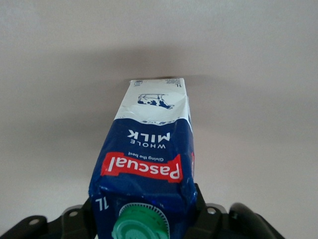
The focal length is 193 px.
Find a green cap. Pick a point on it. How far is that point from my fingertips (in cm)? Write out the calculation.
Where the fingertips would meet: pixel (147, 190), depth ≈ 16.4 cm
Green cap: pixel (141, 222), depth ≈ 10.4 cm
Forward = object depth − fingertip depth = 10.4 − 16.4 = -6.0 cm
Right of the fingertips ≈ 0.1 cm
Down from the fingertips ≈ -0.4 cm
Straight-line distance = √(forward² + right² + down²) = √((-6.0)² + 0.1² + (-0.4)²) = 6.0 cm
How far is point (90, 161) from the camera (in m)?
0.395
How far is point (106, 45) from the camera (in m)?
0.290
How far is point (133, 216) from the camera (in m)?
0.106
